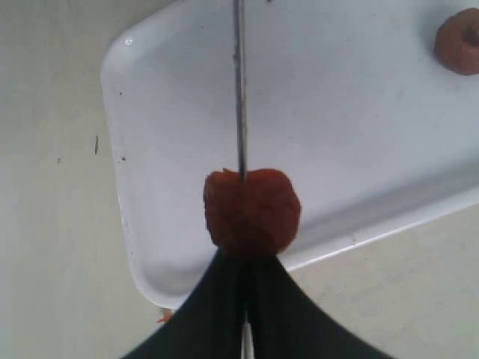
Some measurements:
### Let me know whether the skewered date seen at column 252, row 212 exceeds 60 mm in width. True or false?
false

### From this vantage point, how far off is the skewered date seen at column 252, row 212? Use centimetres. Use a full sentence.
The estimated depth of the skewered date seen at column 252, row 212 from the camera is 9.8 cm.

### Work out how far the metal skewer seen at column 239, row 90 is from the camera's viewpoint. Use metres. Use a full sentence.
Looking through the camera, the metal skewer seen at column 239, row 90 is about 0.223 m away.

